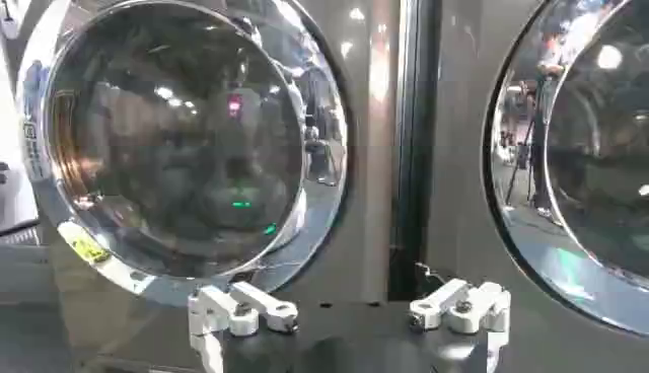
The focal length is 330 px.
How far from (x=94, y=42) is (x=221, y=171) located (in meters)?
0.271

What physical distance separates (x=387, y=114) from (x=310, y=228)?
0.223 metres

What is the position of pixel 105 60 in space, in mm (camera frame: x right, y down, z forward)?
(-356, -211, 526)

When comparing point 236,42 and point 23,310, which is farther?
point 23,310

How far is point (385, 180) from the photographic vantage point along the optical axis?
56.2 centimetres

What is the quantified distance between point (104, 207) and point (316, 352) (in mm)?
603

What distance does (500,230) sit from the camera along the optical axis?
0.525 m

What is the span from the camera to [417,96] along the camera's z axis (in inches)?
20.85

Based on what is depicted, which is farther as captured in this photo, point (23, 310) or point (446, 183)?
point (23, 310)

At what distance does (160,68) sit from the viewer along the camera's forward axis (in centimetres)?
54.3

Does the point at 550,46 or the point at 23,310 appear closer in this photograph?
the point at 550,46

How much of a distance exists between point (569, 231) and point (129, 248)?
0.733m

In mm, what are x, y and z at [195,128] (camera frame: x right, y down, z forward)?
(-228, -109, 570)

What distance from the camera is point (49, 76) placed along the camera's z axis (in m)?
0.501

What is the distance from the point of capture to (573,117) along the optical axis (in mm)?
483

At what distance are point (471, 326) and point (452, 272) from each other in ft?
1.421

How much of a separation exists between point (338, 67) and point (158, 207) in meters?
0.407

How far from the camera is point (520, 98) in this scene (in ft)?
1.565

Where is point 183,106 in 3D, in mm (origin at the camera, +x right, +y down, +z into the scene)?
(-247, -145, 565)

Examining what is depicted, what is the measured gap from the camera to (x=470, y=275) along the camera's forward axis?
0.552m

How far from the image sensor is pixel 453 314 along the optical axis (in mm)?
158
